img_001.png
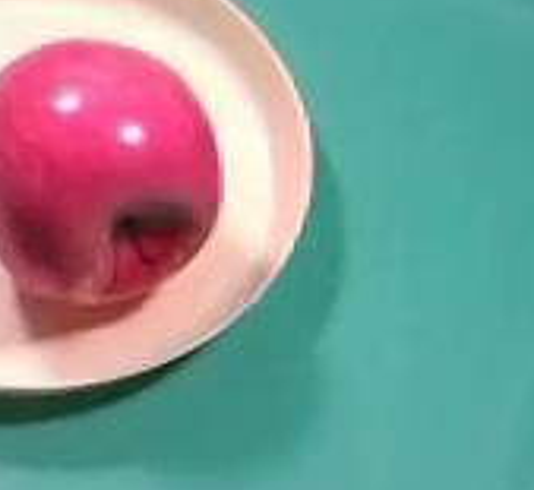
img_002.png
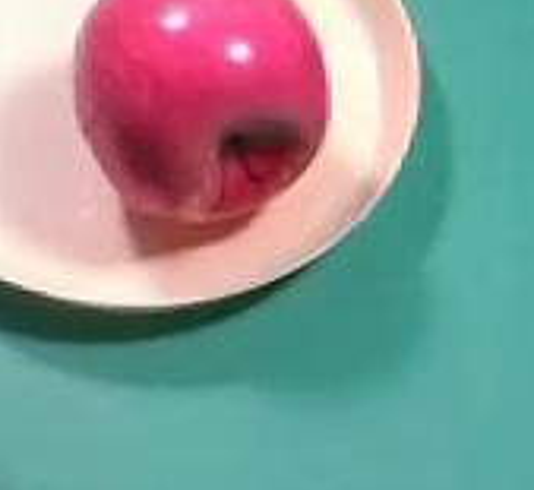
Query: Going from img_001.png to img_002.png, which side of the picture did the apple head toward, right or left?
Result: Right.
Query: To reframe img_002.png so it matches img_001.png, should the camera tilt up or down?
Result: Up.
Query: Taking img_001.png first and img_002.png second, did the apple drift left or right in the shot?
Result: Right.
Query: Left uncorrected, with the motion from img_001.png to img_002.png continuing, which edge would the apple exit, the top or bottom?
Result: Top.
